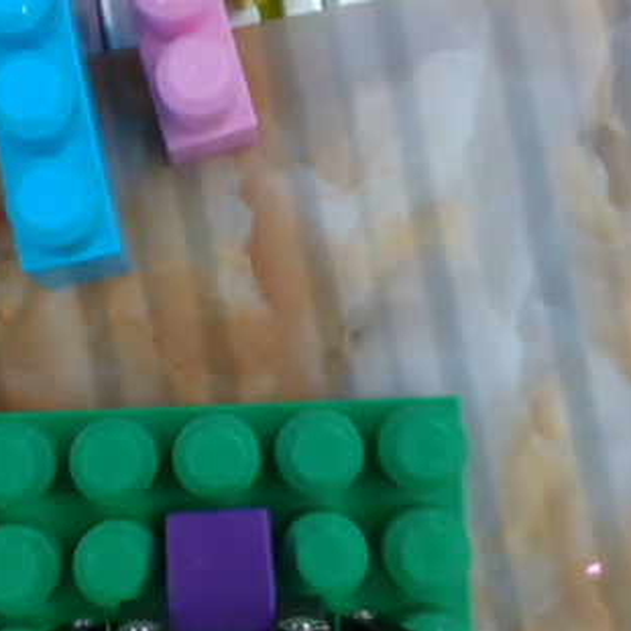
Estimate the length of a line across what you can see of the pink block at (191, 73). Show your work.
Physical size ≈ 2.9 cm
Endpoints: (149, 85), (239, 60)
Size in the image = √((239 − 149)² + (85 − 60)²) = 93 px
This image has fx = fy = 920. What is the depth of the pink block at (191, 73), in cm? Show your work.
Depth = focal length × physical size / size in the image = 920 × 2.9 / 93 = 28.7 cm
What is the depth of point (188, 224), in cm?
32.4
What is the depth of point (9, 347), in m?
0.322
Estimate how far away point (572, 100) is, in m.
0.325
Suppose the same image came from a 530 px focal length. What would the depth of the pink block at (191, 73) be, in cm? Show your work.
Depth = focal length × physical size / size in the image = 530 × 2.9 / 93 = 16.5 cm
